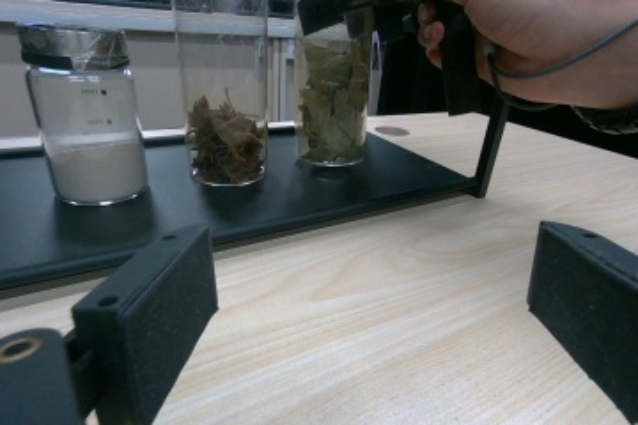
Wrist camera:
Q1. Before I go further, how long is the spice jar at pixel (80,78), in millimeters?
A1. 108

Q2. Please report the distance between the lens and the silver lid. I need it in millimeters.
A2. 213

Q3. Tell me how wide the silver lid is. I need it in millimeters.
A3. 23

